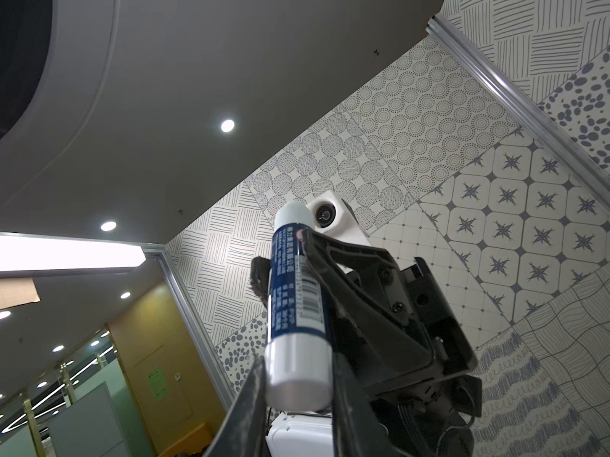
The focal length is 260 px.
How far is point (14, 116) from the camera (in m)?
1.27
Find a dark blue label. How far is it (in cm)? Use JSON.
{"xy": [295, 291], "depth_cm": 10.0}
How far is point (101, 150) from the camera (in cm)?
179.6
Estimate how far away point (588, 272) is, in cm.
57.3
